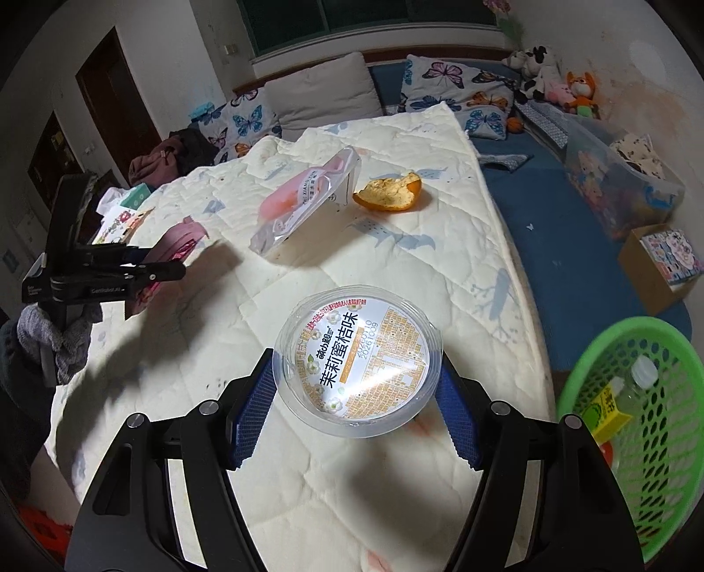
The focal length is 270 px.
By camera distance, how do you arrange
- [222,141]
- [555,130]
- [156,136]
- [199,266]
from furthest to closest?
[156,136] → [222,141] → [555,130] → [199,266]

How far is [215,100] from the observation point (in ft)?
4.614

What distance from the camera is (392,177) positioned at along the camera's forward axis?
1.012ft

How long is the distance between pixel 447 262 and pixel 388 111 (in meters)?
1.401

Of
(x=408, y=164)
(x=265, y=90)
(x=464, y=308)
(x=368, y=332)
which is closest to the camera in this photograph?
(x=368, y=332)

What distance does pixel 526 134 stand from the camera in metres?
0.989

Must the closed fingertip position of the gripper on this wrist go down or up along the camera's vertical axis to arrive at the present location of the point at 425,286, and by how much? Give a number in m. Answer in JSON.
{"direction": "up", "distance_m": 0.034}

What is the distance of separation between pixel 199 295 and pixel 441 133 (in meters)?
0.390

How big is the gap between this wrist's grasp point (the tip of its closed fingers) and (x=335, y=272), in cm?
11.0

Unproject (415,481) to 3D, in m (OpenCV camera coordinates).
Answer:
(0.034, 0.109, 0.118)

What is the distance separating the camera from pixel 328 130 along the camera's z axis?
43.4 centimetres

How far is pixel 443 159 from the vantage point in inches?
12.15

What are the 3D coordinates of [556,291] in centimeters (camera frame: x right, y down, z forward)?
(45.0, 1.8, 48.0)

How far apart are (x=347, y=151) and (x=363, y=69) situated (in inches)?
51.76

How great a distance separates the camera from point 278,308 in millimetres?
216

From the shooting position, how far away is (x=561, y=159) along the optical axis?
2.515 ft

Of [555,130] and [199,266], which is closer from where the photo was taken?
[199,266]

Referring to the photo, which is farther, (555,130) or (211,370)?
(555,130)

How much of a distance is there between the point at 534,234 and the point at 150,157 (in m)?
2.038

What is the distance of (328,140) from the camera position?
1.365 ft

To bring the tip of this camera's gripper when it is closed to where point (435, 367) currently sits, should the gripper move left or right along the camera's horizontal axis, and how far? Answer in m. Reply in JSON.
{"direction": "right", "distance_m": 0.032}

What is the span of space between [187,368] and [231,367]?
0.050 metres

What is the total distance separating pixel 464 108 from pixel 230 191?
118.8cm

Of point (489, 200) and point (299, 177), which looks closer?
point (299, 177)

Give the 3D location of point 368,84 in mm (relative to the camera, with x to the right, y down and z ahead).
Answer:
(74, -1037, 1136)

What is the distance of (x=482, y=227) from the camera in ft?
0.736

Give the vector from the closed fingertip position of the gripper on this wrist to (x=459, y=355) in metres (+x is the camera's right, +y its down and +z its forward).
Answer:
(0.065, 0.009, 0.030)
